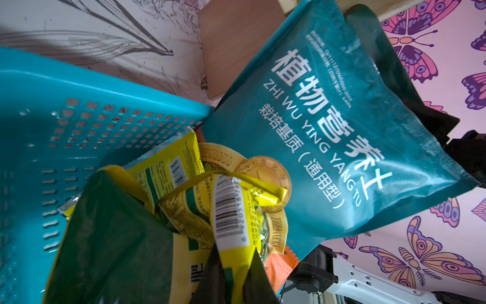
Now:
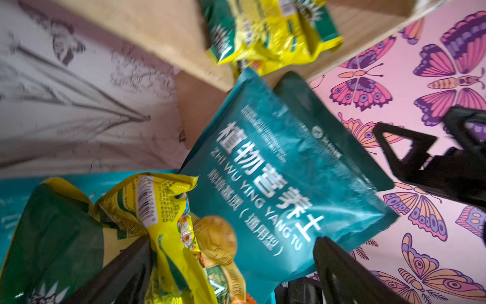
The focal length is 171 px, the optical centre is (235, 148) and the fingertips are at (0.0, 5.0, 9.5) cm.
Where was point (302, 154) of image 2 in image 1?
[370, 102]
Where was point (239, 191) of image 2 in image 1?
[299, 131]
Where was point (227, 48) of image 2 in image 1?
out of view
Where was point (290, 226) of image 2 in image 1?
[355, 178]
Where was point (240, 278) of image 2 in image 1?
[284, 229]
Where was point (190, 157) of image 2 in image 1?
[233, 90]
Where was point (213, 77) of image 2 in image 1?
out of view
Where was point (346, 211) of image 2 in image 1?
[419, 171]
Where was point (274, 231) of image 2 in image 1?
[338, 181]
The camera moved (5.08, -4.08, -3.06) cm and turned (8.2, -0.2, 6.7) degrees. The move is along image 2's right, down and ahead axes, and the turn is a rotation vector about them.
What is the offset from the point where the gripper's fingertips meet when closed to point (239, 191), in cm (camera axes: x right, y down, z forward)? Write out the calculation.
In image 1: (299, 131)
Lens distortion: small
Corrected for the turn = (299, 131) rotated by (-8.2, 0.2, -6.7) degrees = (298, 148)
Shift in x = 298 - 239 = 59 px
Pixels from centre = 298 - 235 = 63 px
Depth = (focal length * move right - pixels from centre * move ahead) / shift = (171 * 5.08 - 63 * (-3.06)) / 59 = (868.68 - (-192.78)) / 59 = 1061.46 / 59 = 18.0 cm
Right of the camera: about 0.4 cm
Down from the camera: about 4.2 cm
Offset = (right, down, depth) - fingertips = (0.4, 4.2, 18.0) - (0.0, 5.0, 9.5) = (0.4, -0.8, 8.5) cm
Between the fingers? no
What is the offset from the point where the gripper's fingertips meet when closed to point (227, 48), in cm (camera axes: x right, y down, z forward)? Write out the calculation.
In image 1: out of view, so can't triangulate
Estimated depth: about 20.0 cm
Right of the camera: about -0.9 cm
Down from the camera: about -11.0 cm
Offset = (right, down, depth) - fingertips = (-0.9, -11.0, 20.0) - (0.0, 5.0, 9.5) = (-0.9, -16.0, 10.5) cm
Between the fingers? no
